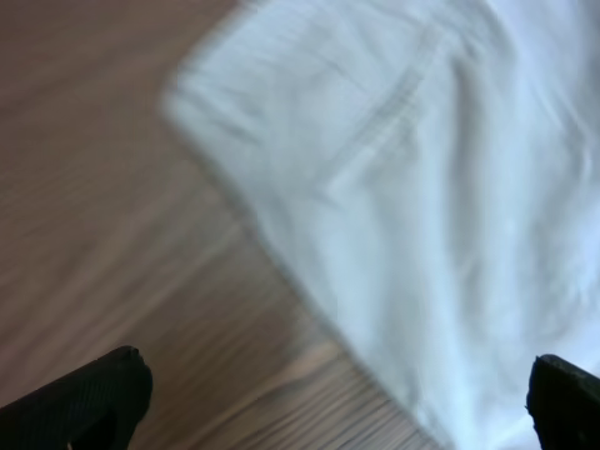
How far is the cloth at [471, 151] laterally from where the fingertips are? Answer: 87 mm right
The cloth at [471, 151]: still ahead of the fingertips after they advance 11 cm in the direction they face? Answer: yes
